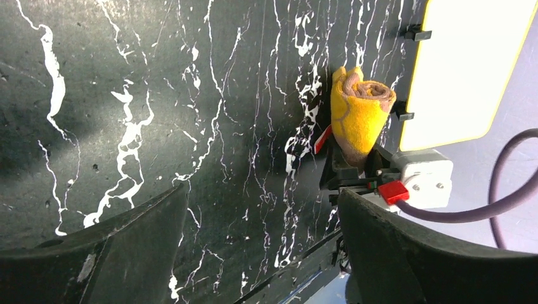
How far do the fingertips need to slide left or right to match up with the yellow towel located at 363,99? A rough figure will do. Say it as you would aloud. Eleven centimetres right.
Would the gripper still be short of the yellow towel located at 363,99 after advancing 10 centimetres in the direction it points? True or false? True.
